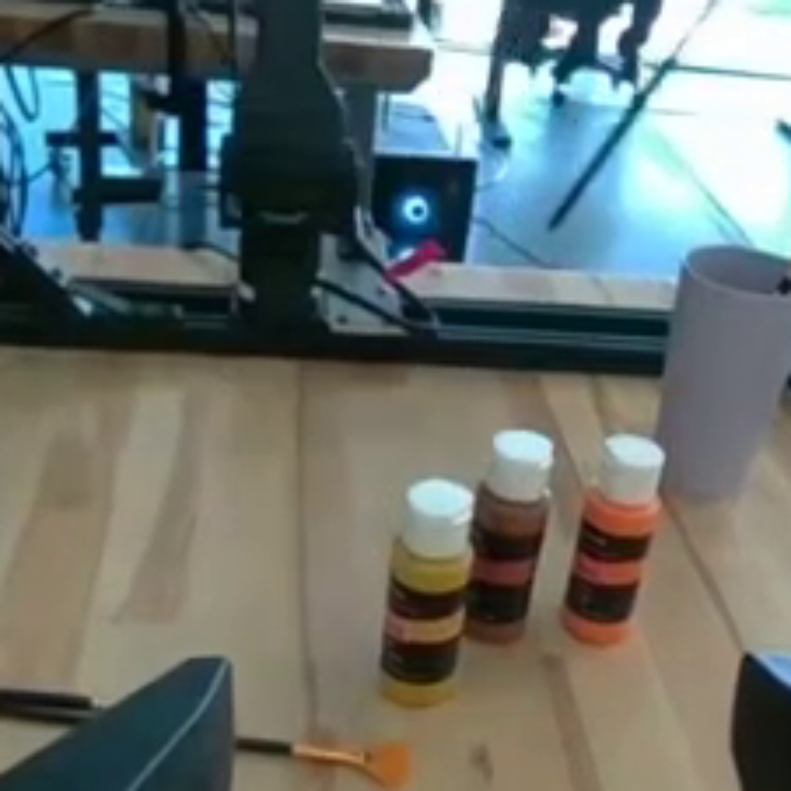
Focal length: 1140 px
Which way should the orange bottle seen at <624, 509> slide to get farther from the centre of the photo, right or left? Answer: Right.
Suppose a robot drags the purple cup a little to the right. Relative to the image, is that toward the centre or away from the centre? Answer: Away from the centre.
Would turning the camera left swing it away from or toward the purple cup? Answer: Away from.
Suppose you tipped the photo onto its side so its top edge faced right. Which of the purple cup or the orange bottle seen at <624, 509> would sit nearer the left edge? Answer: The orange bottle.
In a coordinate system for this image where y increases upward, would the orange bottle seen at <624, 509> get a lower y value than the purple cup? Answer: Yes.
